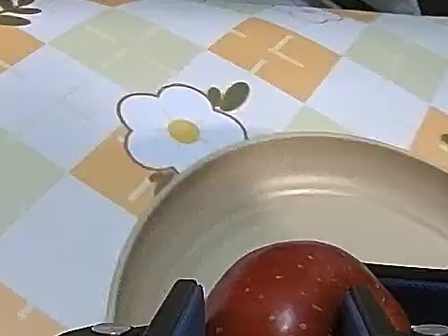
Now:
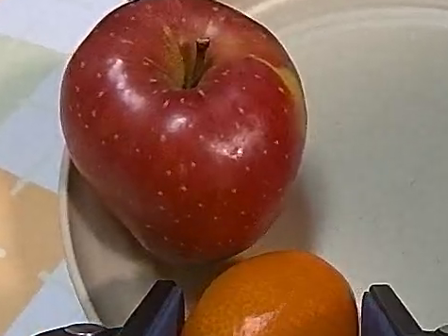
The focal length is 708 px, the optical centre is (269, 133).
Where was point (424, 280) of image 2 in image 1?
out of view
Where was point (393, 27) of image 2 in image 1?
[362, 223]
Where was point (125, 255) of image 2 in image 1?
out of view
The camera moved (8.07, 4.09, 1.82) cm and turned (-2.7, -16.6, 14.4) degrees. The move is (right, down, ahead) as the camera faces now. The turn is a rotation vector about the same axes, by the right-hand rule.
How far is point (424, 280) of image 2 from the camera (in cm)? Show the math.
Same point in image 1: out of view, so can't triangulate
Depth ~ 18.6 cm
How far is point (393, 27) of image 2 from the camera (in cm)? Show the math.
Same point in image 1: (362, 223)
Lens distortion: small
Corrected for the turn = (362, 223) rotated by (2.7, 16.6, -14.4) degrees = (600, 141)
Disparity in x = 600 - 393 = 207 px
Pixels from centre = 600 - 269 = 331 px
Depth = (focal length * move right - pixels from centre * move ahead) / disparity = (708 * 8.07 - 331 * 1.82) / 207 = (5713.56 - 602.42) / 207 = 5111.14 / 207 = 24.7 cm
